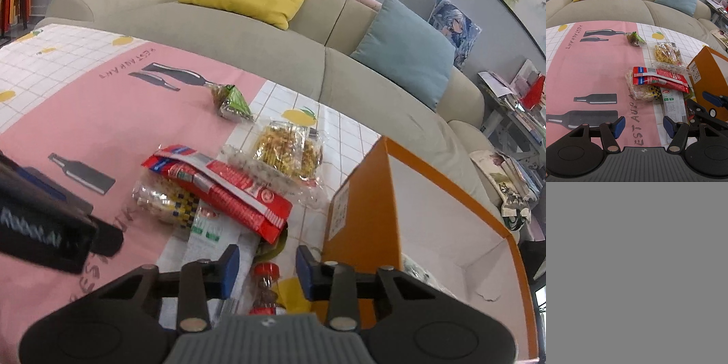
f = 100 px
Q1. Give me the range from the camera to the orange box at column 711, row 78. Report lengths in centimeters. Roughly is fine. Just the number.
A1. 22

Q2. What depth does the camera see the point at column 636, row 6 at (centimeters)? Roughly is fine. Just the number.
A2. 56

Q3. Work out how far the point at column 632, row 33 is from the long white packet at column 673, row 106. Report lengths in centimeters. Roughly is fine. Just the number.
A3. 25

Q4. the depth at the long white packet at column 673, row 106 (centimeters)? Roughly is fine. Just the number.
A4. 22

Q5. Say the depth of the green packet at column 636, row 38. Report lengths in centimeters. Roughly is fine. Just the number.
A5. 30

